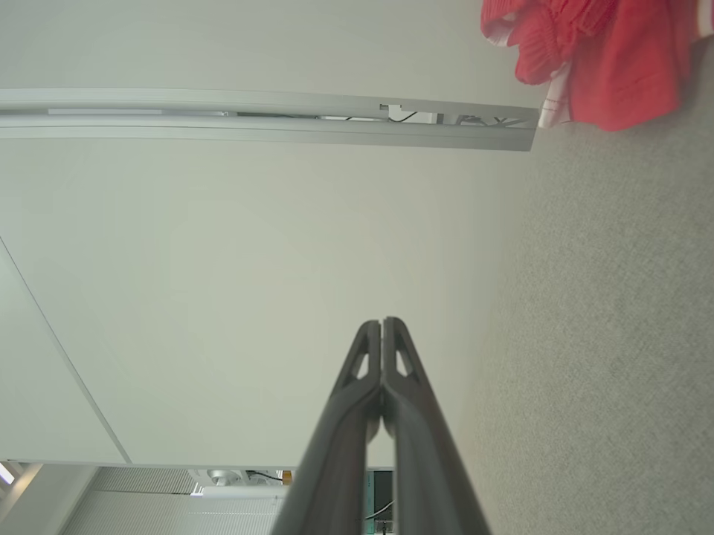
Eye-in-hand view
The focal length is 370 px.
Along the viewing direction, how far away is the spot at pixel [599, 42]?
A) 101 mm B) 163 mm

B)

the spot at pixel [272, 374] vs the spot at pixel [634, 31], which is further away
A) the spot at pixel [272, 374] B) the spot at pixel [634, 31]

A)

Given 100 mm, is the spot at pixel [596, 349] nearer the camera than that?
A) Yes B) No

B)

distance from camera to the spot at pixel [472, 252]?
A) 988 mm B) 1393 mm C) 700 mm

C)

